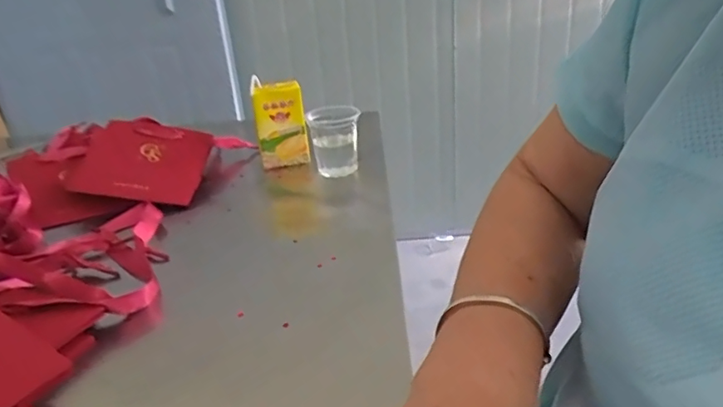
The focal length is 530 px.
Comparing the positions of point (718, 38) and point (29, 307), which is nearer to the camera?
point (718, 38)

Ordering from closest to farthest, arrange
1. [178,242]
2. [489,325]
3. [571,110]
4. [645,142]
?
[645,142], [489,325], [571,110], [178,242]

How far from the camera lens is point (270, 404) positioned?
451 millimetres

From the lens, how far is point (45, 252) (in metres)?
0.540

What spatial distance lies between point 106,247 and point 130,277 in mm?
67

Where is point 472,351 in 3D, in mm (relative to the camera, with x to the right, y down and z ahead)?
(51, 68, 244)

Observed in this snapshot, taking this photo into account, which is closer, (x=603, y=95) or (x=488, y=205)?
(x=603, y=95)

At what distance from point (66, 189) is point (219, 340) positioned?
0.298 metres

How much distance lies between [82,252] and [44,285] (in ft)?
0.344

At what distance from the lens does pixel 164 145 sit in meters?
0.710

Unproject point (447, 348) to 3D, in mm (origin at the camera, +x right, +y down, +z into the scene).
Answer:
(42, 70, 258)

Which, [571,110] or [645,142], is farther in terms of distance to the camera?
[571,110]

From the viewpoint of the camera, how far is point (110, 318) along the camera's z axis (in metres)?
0.436

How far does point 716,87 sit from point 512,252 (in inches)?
5.38

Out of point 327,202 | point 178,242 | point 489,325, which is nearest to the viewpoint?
point 489,325

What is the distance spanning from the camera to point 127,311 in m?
0.437

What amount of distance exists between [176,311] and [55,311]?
0.335 ft

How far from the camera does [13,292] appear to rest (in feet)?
1.473

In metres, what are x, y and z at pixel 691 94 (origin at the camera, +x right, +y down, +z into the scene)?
(0.127, -0.042, 0.206)

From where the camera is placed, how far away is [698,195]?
198 millimetres

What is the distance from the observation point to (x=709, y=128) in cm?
19.8

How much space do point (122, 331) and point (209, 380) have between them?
8.2 centimetres

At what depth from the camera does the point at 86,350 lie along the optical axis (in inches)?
16.04
